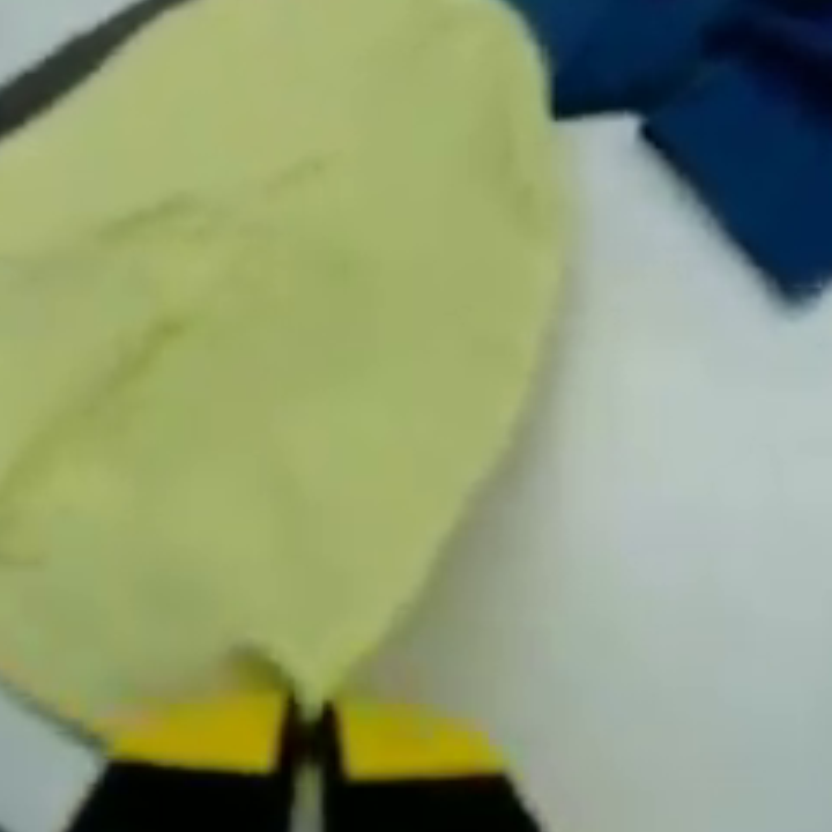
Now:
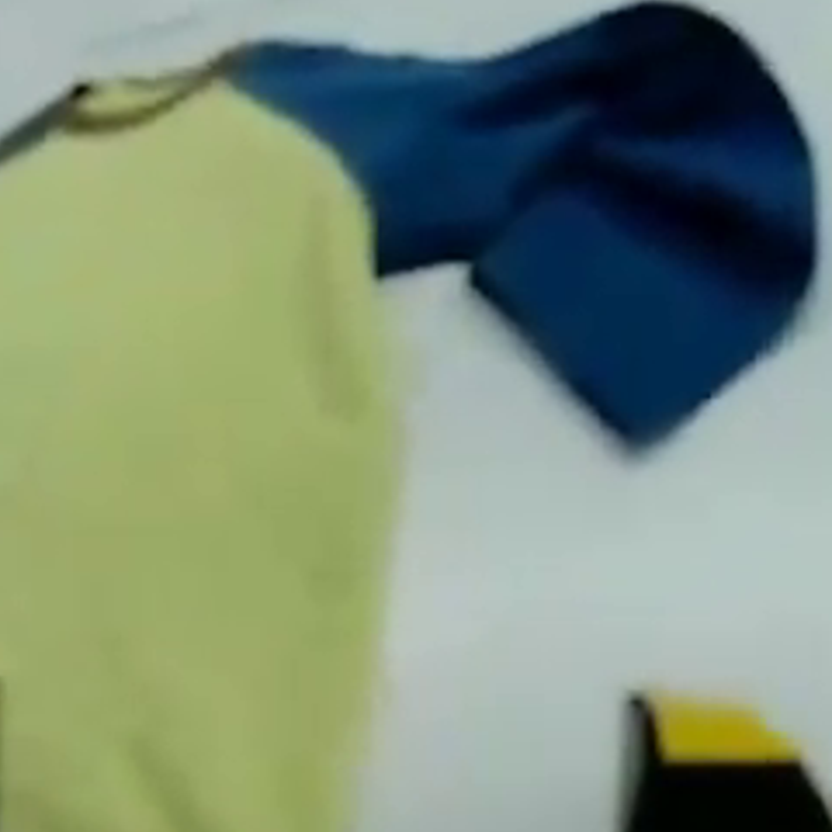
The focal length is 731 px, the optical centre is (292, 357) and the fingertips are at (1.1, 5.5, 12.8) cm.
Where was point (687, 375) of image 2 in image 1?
out of view
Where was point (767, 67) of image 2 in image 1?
out of view
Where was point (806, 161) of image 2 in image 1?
out of view
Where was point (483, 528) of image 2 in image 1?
[653, 364]
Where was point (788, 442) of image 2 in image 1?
out of view
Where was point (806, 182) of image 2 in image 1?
out of view
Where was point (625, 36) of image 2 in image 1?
out of view
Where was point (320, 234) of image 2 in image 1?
[501, 77]
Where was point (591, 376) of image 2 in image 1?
[752, 230]
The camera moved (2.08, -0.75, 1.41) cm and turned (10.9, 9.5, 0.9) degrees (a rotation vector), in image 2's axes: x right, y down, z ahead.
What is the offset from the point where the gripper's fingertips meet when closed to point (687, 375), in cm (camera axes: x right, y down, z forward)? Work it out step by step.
Match in image 1: out of view, so can't triangulate
Estimated depth ≈ 18.1 cm
Right of the camera ≈ 10.9 cm
Down from the camera ≈ 0.5 cm
Offset = (right, down, depth) - fingertips = (10.9, 0.5, 18.1) - (1.1, 5.5, 12.8) = (9.8, -5.0, 5.3) cm
If I closed now, would that point be between the fingertips? no
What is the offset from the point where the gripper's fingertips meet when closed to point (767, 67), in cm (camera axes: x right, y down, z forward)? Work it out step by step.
Match in image 1: out of view, so can't triangulate
Estimated depth ≈ 19.3 cm
Right of the camera ≈ 15.9 cm
Down from the camera ≈ -9.7 cm
Offset = (right, down, depth) - fingertips = (15.9, -9.7, 19.3) - (1.1, 5.5, 12.8) = (14.8, -15.2, 6.5) cm
If I closed now, would that point be between the fingertips? no
